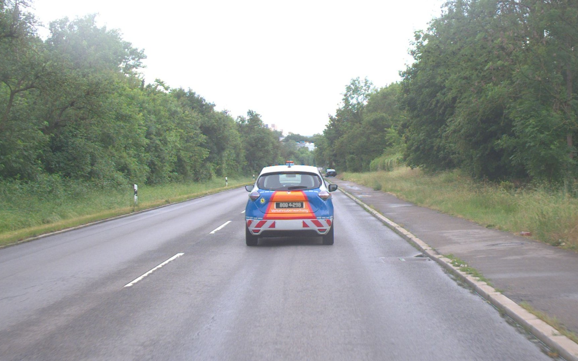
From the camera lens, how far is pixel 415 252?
19.9 meters

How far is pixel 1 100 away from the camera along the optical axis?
144ft

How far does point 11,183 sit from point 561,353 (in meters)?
35.0

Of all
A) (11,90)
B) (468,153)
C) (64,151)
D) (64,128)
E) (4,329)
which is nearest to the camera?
(4,329)

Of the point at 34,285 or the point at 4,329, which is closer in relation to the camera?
the point at 4,329

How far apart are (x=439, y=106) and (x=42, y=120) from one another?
96.4 ft

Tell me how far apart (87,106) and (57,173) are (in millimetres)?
5201

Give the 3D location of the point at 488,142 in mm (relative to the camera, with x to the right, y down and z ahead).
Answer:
(9180, -1755, 52492)

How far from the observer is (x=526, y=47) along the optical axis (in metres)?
41.5

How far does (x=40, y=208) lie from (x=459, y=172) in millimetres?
29098

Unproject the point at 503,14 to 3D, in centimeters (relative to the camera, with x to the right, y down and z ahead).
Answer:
(733, -565, 3888)

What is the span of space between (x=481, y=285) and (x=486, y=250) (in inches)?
193

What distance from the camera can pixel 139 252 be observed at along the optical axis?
2093 cm

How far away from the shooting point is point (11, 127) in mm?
40343

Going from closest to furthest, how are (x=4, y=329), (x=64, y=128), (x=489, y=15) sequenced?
(x=4, y=329)
(x=489, y=15)
(x=64, y=128)

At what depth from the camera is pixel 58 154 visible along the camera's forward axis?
52.8 meters

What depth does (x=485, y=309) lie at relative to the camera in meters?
12.0

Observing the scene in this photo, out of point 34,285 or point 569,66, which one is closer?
point 34,285

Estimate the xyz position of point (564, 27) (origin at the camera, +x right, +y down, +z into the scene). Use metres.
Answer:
(8.67, -4.80, 35.85)

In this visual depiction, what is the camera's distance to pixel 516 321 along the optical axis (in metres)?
11.0

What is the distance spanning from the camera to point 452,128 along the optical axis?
205 feet

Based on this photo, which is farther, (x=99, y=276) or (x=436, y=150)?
(x=436, y=150)

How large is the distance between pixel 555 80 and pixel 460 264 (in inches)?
874
